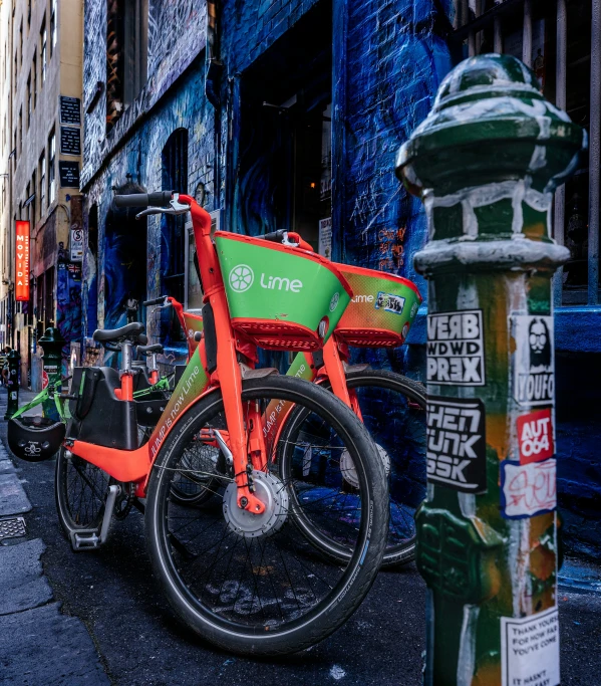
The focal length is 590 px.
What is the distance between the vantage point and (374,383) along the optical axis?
285cm

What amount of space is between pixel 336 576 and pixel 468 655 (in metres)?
1.75

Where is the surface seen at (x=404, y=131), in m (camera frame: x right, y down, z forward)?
(0.68, -1.38, 3.86)

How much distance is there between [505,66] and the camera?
3.37 ft

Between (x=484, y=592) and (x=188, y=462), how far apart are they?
189 cm

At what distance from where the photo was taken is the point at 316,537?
271 cm

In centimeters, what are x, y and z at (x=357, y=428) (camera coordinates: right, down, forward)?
(19, 28, 194)

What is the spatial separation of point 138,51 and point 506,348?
11323 mm

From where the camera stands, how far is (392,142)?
3.97 meters

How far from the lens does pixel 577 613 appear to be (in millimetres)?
2273

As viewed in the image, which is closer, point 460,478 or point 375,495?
point 460,478

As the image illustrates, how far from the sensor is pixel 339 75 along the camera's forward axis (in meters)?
4.42

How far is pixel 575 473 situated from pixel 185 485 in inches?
87.1

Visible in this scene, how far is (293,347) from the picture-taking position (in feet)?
7.11

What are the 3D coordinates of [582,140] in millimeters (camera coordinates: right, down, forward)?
(474, -341, 995)

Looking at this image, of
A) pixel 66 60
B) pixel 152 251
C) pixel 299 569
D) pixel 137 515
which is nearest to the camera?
pixel 299 569

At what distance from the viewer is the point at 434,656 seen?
108 cm

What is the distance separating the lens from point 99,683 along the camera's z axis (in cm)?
181

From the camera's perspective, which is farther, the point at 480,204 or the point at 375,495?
the point at 375,495

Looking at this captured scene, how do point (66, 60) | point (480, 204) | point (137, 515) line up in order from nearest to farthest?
point (480, 204)
point (137, 515)
point (66, 60)

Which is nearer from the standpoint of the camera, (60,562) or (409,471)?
(60,562)

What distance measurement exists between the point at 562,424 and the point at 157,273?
259 inches

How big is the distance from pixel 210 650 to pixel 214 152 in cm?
545
